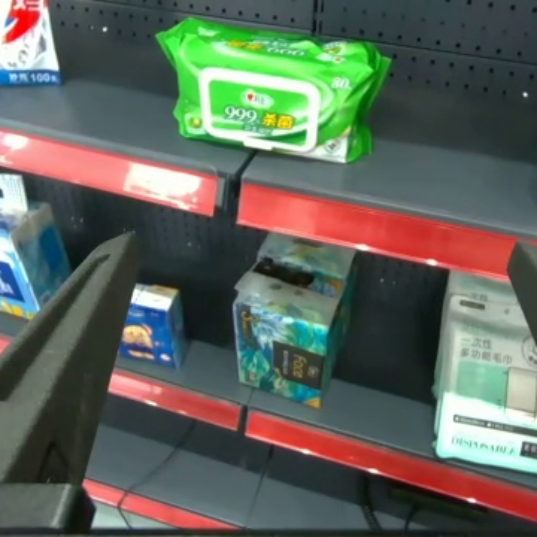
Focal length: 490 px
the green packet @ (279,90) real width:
11.0 cm.
